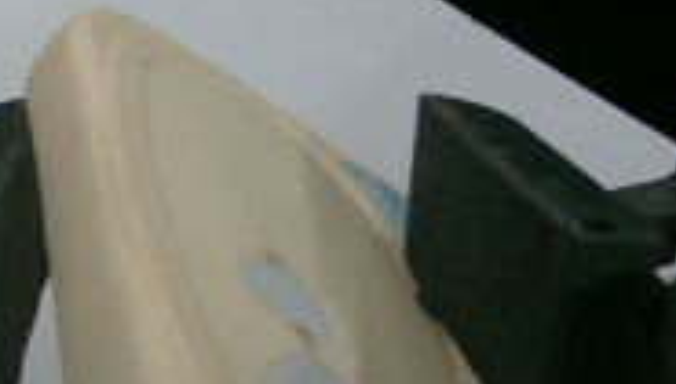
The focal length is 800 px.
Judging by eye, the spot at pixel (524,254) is 88 mm from the camera.
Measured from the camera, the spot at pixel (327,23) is 415 mm away.
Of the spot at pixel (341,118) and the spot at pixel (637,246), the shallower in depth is the spot at pixel (637,246).
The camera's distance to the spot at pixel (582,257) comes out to 81 mm.
